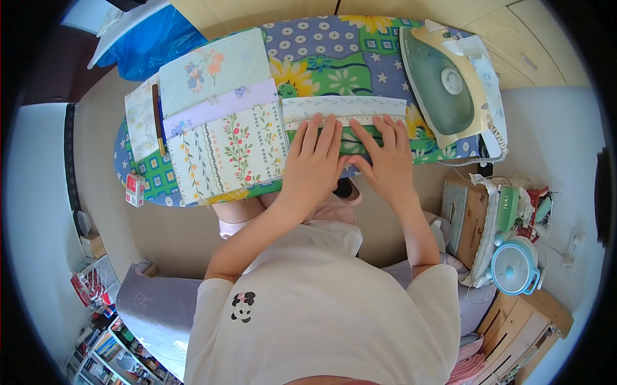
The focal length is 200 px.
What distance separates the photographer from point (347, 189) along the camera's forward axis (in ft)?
2.28

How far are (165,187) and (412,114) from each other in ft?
1.51

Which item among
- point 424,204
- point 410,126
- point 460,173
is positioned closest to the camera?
point 410,126

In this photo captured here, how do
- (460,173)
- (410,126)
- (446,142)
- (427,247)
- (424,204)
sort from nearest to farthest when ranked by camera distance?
1. (446,142)
2. (410,126)
3. (427,247)
4. (460,173)
5. (424,204)

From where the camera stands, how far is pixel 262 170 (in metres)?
0.30

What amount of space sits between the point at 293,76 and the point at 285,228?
0.777 feet

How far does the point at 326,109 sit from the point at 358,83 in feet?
0.23

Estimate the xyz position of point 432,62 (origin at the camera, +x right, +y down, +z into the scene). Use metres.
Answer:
(0.195, -0.213, 0.211)

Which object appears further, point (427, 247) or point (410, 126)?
point (427, 247)

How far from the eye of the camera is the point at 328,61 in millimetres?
262

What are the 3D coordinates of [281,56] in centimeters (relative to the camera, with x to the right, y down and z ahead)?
(-4.3, -22.5, 25.5)

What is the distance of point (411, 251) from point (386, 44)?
0.40 meters

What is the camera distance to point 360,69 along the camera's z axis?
268 millimetres

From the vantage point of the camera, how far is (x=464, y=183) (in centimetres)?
65.8

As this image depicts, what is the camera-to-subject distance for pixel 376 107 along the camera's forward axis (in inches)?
11.24

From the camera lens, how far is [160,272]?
91.9 centimetres

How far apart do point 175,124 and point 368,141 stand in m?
0.32

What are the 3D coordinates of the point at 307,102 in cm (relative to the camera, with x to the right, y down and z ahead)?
(-0.1, -14.4, 27.6)

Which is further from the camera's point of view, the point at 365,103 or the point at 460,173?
the point at 460,173

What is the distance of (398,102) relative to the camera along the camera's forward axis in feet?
0.90

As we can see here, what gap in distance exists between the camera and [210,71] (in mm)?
250

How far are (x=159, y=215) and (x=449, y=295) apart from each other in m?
1.13
